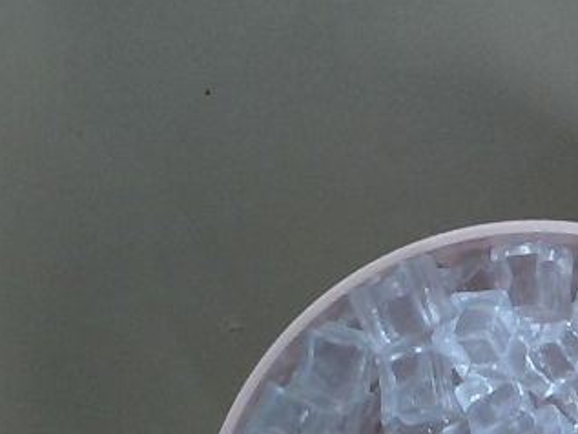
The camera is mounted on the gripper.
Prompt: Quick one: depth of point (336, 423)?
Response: Estimated at 274 millimeters.

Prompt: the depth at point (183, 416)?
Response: About 358 millimeters from the camera.

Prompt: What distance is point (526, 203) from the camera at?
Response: Depth: 330 millimeters.

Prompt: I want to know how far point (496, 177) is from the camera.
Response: The depth is 331 millimeters.

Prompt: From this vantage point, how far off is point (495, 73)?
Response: 327 millimeters from the camera.

